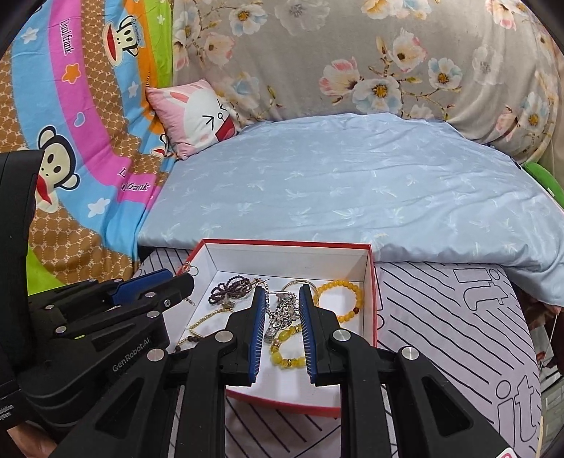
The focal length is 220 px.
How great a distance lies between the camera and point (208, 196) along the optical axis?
475 mm

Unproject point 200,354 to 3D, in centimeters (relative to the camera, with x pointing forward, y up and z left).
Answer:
(6.4, -4.2, 2.8)

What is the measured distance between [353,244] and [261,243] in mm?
116

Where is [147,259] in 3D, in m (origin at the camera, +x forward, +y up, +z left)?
(0.392, -0.058, 0.269)

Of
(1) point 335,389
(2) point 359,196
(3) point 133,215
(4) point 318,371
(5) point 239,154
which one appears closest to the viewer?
(4) point 318,371

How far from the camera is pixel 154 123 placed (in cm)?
72.0

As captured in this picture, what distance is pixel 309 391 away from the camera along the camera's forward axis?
0.18 m

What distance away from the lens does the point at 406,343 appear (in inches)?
7.77

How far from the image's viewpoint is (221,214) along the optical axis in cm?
40.6

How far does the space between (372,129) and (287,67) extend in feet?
1.46

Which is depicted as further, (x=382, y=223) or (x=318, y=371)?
(x=382, y=223)

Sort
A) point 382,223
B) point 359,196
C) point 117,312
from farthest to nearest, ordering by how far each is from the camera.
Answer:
point 359,196 > point 382,223 > point 117,312

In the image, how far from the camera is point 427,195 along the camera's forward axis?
0.37 m

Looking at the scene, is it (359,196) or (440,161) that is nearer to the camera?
(359,196)

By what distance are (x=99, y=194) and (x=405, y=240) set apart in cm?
65.0

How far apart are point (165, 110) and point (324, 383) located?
944 mm

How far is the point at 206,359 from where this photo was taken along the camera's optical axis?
0.06 meters

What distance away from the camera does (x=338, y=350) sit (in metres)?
0.07

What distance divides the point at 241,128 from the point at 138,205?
73.2 cm

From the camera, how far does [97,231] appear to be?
0.36 m

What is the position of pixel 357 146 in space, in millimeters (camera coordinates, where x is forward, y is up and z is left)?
(633, 255, -231)

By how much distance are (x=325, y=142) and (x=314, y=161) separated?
18.9 cm

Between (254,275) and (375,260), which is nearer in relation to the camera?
(375,260)
